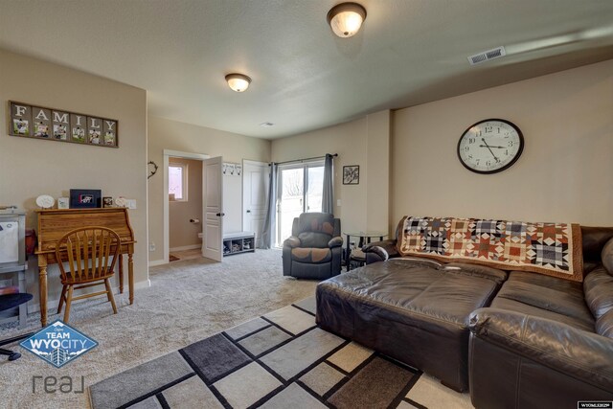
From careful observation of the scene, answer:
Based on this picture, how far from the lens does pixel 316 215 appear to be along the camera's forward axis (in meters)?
4.48

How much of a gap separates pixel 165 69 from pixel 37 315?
2892mm

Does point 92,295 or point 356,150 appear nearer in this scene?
point 92,295

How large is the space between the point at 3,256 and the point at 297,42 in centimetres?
330

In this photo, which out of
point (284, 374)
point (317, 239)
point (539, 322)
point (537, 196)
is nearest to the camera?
point (539, 322)

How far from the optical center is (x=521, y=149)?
300cm

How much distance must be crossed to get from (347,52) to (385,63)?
0.49 metres

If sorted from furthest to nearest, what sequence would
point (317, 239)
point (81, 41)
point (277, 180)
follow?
point (277, 180)
point (317, 239)
point (81, 41)

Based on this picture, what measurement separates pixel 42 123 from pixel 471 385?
4.37 meters

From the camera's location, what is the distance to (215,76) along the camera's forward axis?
298cm

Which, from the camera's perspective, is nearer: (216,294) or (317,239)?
(216,294)

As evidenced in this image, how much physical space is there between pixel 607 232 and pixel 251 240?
523cm

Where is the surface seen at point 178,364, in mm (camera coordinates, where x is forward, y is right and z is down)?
(1829, -923, 1154)

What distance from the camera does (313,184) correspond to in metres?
5.52

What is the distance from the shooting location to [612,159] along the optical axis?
2.54 meters

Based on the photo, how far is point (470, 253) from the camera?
2.93 metres

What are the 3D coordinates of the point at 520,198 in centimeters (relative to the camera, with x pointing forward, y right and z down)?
(303, 256, -7)

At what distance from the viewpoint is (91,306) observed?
2.81 metres

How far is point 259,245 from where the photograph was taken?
604 centimetres

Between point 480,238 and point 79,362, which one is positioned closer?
point 79,362

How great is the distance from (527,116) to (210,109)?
435cm

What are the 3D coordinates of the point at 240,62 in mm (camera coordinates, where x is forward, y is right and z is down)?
(2660, -689, -1488)

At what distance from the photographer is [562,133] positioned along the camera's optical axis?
2.78m
